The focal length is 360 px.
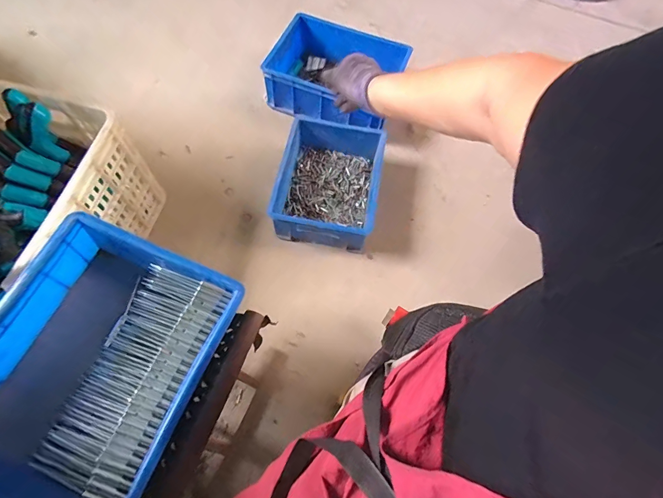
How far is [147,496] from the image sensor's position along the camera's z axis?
1.646 feet

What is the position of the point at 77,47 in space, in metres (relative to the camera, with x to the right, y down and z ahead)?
(-0.998, -0.793, 1.410)

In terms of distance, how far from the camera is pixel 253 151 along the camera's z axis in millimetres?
1151

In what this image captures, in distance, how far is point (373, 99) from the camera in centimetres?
48.4

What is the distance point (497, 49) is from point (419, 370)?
5.312 feet

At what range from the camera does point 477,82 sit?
332 mm

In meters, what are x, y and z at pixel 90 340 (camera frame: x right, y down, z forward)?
(-0.404, 0.153, 0.602)

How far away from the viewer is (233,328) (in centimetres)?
60.4

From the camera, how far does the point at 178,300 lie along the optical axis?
22.13 inches

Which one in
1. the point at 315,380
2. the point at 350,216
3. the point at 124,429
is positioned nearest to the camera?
the point at 124,429

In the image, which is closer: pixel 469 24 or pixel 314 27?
pixel 314 27

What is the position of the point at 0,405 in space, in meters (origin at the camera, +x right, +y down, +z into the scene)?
(-0.458, 0.217, 0.495)

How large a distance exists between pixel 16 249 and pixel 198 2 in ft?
4.474

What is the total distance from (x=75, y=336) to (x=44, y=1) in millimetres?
1515

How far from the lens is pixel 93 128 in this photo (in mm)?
832

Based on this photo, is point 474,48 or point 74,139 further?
point 474,48

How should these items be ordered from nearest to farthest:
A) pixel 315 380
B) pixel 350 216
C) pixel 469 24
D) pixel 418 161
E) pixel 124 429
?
pixel 124 429, pixel 315 380, pixel 350 216, pixel 418 161, pixel 469 24

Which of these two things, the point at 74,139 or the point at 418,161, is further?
the point at 418,161

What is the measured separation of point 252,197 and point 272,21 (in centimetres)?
97.1

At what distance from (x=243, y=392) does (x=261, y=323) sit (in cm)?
32.9

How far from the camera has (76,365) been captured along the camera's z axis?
58.4 cm

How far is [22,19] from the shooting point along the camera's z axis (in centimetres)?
133.5

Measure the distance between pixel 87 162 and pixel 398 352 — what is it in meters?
0.709
